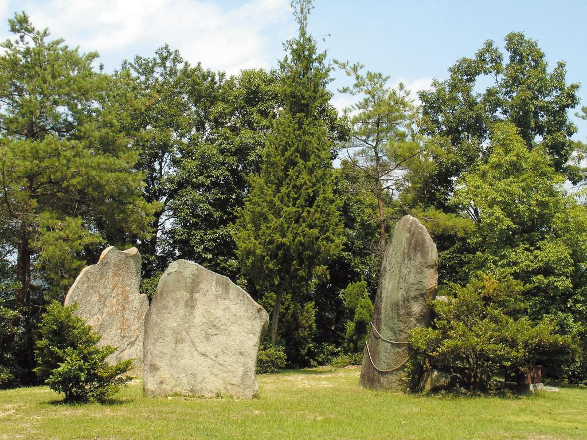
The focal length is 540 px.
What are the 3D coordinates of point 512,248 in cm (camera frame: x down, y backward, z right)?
(92, -1719, 692)

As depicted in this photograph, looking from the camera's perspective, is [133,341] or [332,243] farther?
[332,243]

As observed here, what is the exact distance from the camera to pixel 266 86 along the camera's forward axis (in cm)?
2398

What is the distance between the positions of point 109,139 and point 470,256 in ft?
43.8

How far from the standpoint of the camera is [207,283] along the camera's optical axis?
1003 cm

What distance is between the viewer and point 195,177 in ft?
73.3

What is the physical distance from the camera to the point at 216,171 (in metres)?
22.1

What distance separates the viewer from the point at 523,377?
11211 millimetres

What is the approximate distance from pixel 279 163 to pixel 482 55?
1258 centimetres

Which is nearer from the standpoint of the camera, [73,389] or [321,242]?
[73,389]

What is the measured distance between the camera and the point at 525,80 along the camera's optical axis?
75.7ft

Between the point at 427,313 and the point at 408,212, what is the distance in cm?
1180

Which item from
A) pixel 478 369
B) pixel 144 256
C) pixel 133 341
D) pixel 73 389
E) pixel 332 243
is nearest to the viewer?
pixel 73 389

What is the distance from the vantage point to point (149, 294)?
20719 mm

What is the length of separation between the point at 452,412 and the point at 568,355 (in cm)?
719

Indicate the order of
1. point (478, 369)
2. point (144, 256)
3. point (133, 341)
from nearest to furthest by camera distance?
point (478, 369) < point (133, 341) < point (144, 256)

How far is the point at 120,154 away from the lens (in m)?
18.7

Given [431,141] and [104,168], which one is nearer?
[104,168]

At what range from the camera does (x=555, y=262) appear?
16031 millimetres

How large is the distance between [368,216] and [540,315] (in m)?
8.54

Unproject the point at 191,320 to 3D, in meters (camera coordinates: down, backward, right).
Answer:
(1.83, -9.90, -1.87)

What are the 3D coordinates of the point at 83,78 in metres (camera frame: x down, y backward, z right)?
(-4.80, -18.38, -7.11)

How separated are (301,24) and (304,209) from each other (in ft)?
23.8
